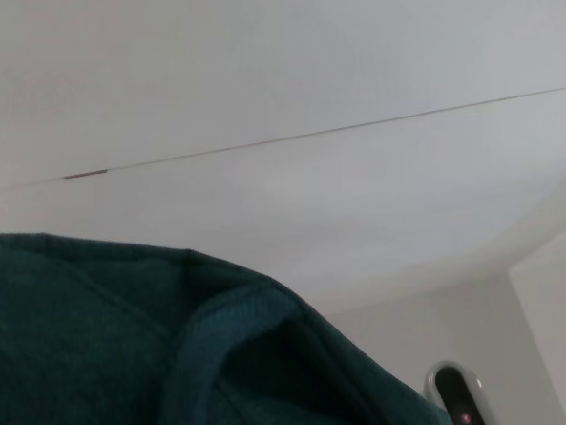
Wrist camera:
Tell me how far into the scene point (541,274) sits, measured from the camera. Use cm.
Looks like 180.7 cm.
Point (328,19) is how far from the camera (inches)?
19.6 in or so.
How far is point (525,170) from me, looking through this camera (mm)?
Looks like 996 mm.
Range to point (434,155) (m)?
Its depth is about 0.830 m.
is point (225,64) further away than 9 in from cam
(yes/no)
yes
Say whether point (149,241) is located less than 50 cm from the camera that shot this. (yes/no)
no
